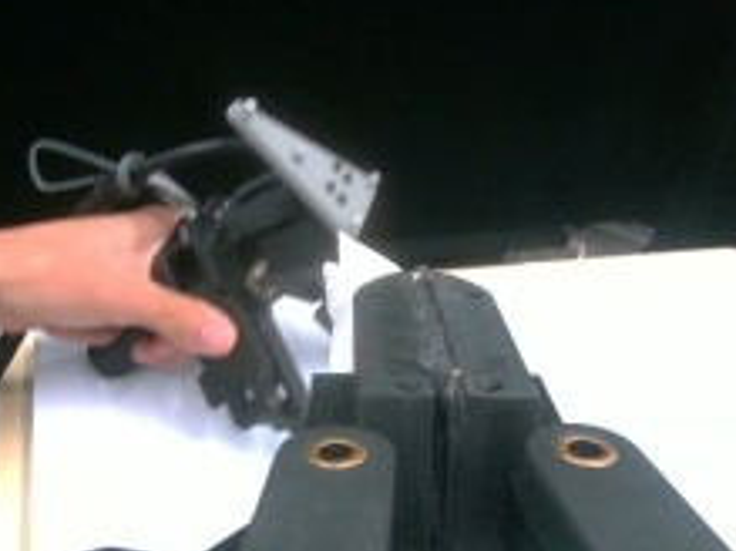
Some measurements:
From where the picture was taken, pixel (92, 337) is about 34.0cm away.
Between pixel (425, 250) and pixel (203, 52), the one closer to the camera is pixel (203, 52).
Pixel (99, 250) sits 31.3cm from the camera.
